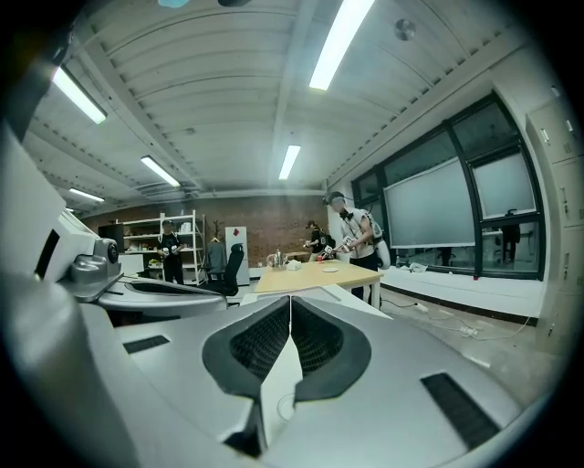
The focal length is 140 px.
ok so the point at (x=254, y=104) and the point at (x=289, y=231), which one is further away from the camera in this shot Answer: point at (x=289, y=231)
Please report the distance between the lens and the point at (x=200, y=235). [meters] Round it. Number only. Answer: 3.3
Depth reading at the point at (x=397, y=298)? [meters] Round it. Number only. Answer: 1.8
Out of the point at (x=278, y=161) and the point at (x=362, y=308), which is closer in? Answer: point at (x=362, y=308)
